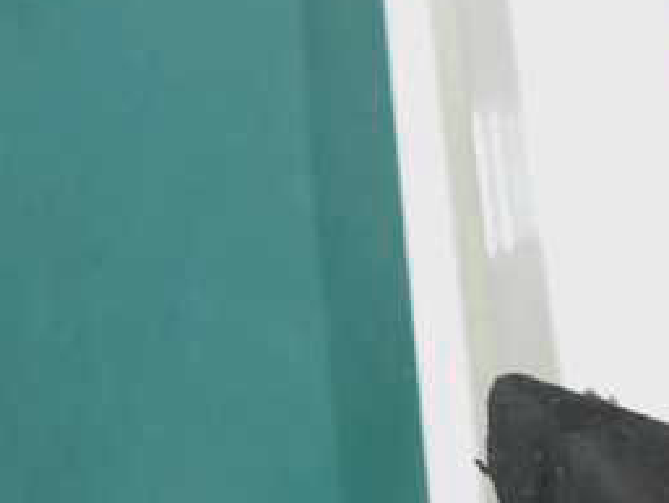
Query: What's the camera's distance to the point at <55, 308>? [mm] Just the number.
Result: 369
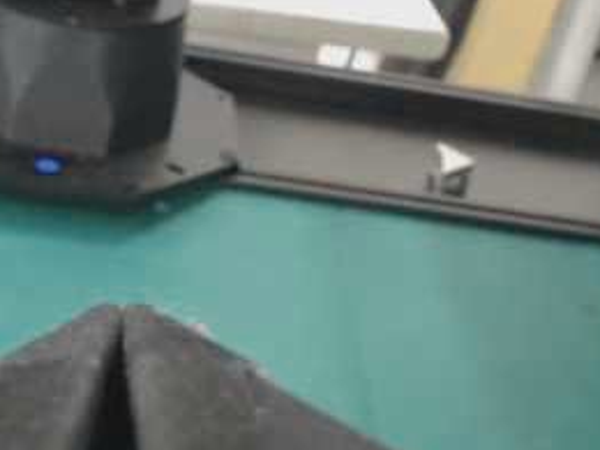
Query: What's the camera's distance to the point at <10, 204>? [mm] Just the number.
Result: 763
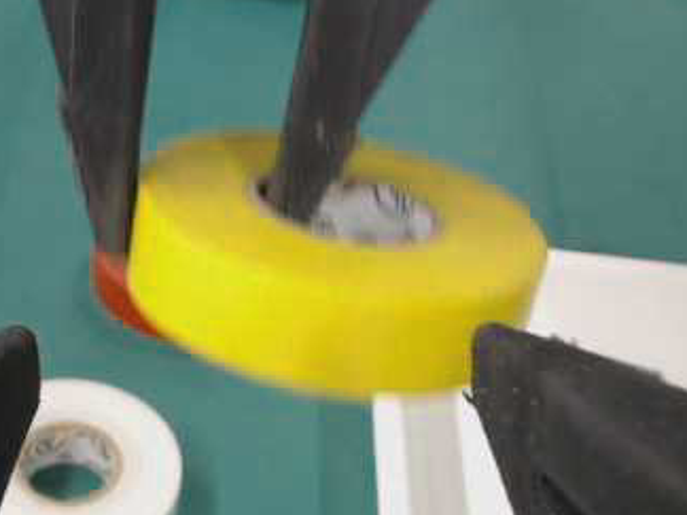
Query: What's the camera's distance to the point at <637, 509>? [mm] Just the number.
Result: 107
